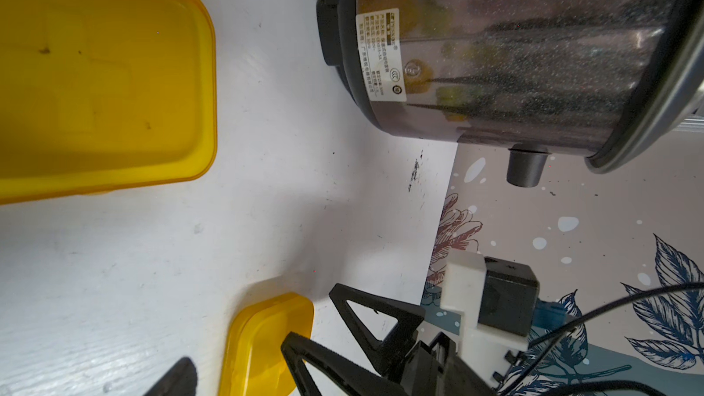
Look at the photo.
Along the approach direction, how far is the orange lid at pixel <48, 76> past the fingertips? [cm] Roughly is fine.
The orange lid at pixel <48, 76>: 4 centimetres.
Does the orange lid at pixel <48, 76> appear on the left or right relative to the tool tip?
I'd say left.
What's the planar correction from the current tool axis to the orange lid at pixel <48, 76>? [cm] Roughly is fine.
Go 9 centimetres left and 8 centimetres up.
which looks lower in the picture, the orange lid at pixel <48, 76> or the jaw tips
In the picture, the jaw tips appear lower than the orange lid at pixel <48, 76>.
